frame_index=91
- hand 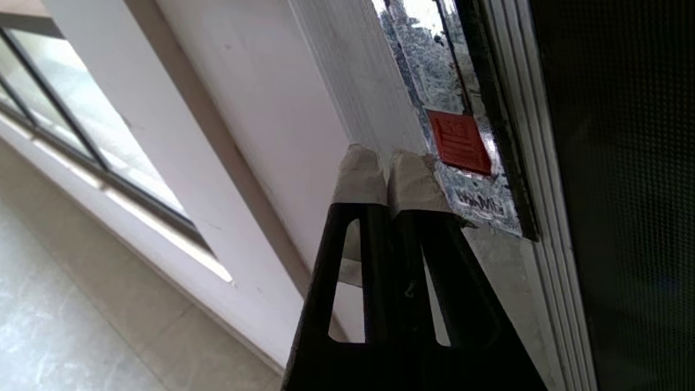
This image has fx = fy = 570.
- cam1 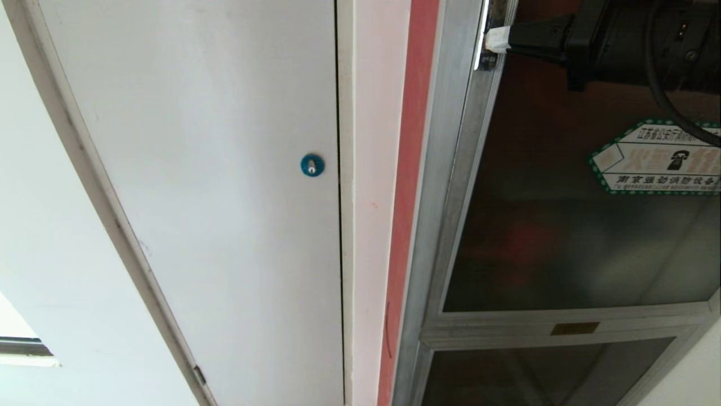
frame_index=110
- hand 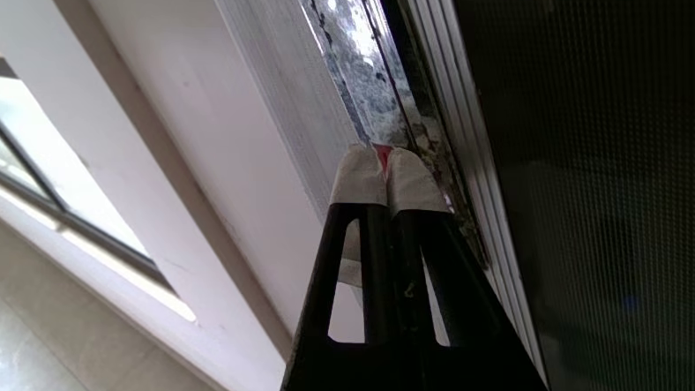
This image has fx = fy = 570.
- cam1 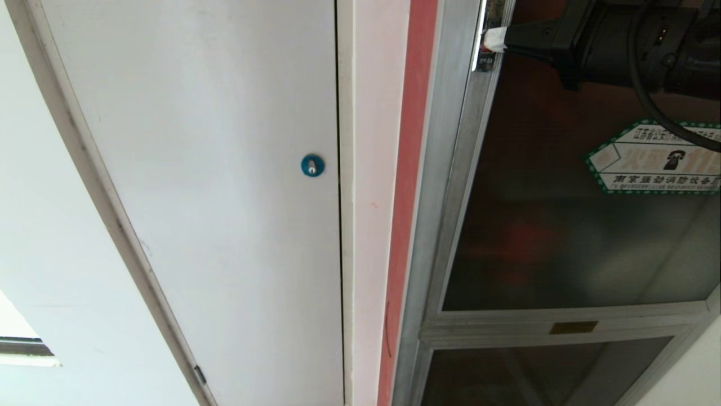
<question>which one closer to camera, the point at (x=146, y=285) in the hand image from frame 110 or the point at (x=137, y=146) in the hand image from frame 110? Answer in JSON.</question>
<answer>{"value": "point at (x=137, y=146) in the hand image from frame 110"}</answer>
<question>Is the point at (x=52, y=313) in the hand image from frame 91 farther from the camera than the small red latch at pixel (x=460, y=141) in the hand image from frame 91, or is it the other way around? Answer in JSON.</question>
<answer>{"value": "point at (x=52, y=313) in the hand image from frame 91"}</answer>
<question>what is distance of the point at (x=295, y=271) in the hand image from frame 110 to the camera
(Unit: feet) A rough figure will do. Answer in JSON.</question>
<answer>{"value_ft": 3}</answer>
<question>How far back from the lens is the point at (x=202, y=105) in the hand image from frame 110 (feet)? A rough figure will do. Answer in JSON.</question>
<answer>{"value_ft": 2}</answer>
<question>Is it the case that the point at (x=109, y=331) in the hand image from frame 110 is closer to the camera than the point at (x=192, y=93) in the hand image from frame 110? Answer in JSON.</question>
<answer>{"value": false}</answer>
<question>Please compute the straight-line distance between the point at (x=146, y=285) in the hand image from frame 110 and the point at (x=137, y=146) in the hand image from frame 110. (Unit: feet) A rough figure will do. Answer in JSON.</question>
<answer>{"value_ft": 3}</answer>
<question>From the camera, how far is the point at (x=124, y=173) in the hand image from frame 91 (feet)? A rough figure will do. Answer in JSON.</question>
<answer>{"value_ft": 6}</answer>
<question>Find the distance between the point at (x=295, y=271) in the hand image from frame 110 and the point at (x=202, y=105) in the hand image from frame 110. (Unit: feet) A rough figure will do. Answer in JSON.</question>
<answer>{"value_ft": 1}</answer>
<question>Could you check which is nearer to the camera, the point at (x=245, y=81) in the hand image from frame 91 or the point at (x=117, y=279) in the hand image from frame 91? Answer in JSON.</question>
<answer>{"value": "point at (x=245, y=81) in the hand image from frame 91"}</answer>
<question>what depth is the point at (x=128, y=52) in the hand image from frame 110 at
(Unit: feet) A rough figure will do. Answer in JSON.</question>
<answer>{"value_ft": 2}</answer>
